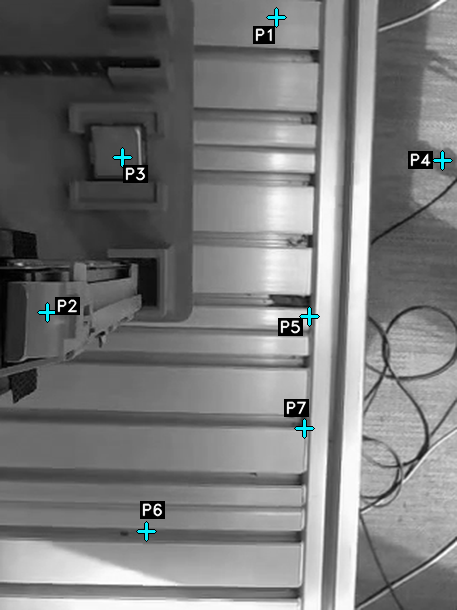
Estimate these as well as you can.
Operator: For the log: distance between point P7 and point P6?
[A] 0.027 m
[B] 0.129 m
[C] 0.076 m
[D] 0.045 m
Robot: [B] 0.129 m
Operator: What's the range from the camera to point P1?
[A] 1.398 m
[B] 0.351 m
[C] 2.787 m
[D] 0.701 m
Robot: [B] 0.351 m
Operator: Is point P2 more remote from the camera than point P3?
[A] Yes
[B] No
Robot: [B] No
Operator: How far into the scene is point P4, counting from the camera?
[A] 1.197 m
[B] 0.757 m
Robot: [A] 1.197 m
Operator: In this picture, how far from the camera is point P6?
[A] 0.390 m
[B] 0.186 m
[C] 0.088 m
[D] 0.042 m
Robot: [A] 0.390 m
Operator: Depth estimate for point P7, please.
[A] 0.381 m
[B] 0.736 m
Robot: [A] 0.381 m
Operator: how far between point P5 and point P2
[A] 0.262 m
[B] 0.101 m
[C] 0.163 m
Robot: [A] 0.262 m
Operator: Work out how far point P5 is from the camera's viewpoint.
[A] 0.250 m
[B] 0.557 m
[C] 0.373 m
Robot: [C] 0.373 m
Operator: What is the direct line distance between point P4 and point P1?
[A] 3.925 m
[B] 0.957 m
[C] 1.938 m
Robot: [B] 0.957 m
